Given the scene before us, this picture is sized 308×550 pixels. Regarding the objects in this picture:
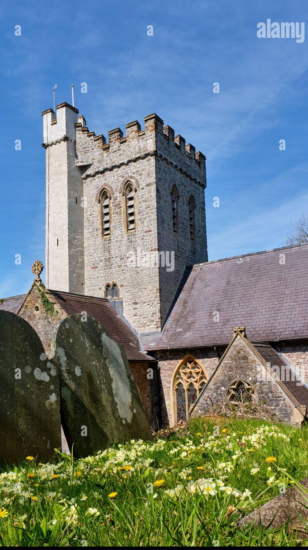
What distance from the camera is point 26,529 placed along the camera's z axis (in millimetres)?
2220

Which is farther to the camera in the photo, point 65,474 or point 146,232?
point 146,232

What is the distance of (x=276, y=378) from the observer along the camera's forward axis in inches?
397

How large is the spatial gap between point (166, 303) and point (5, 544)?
48.1 feet

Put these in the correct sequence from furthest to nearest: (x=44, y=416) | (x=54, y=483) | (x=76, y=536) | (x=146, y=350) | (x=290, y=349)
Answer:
(x=146, y=350) > (x=290, y=349) > (x=44, y=416) > (x=54, y=483) > (x=76, y=536)

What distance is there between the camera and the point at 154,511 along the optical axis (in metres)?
2.27

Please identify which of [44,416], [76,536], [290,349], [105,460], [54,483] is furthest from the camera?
[290,349]

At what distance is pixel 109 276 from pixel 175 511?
15870 millimetres

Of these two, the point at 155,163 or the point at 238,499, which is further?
the point at 155,163

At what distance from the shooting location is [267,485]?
111 inches

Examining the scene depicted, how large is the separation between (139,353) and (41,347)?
1061 cm

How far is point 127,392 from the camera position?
6109 mm

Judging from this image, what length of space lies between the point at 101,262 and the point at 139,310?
2950 millimetres

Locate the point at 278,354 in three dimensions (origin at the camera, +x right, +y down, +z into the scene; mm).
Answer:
(3861, 2476, 13056)

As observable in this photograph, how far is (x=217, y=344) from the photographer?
1402cm

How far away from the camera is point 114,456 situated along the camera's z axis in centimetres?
423

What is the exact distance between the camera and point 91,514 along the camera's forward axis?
2447 mm

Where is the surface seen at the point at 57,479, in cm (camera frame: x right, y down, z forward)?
(-80, 169, 346)

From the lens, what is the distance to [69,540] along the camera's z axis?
7.20 feet

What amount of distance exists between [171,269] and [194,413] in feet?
25.3

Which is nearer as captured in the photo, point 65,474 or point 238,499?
point 238,499

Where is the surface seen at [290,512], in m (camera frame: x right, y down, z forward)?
(0.68, 1.19, 2.09)

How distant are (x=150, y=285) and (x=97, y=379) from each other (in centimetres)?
1101
